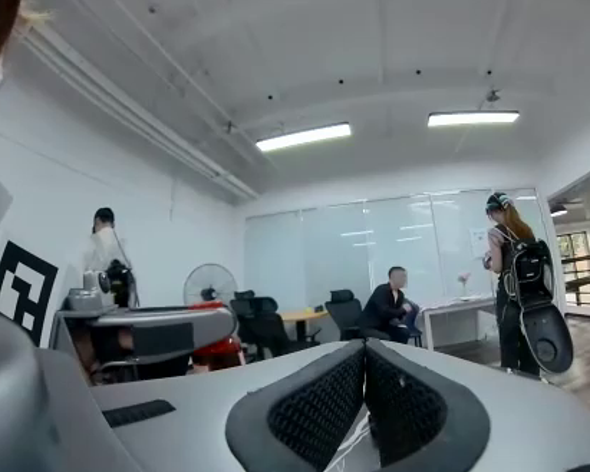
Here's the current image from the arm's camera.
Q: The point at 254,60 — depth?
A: Depth: 2.49 metres.
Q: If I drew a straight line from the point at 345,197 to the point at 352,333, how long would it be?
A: Somewhere around 2.19 metres.
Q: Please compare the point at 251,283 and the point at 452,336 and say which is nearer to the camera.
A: Looks like the point at 452,336.
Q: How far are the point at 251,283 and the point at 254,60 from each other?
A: ~3.39 metres
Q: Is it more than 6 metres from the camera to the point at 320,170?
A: no
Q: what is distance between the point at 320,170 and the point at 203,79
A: Best guess: 2.33 metres.
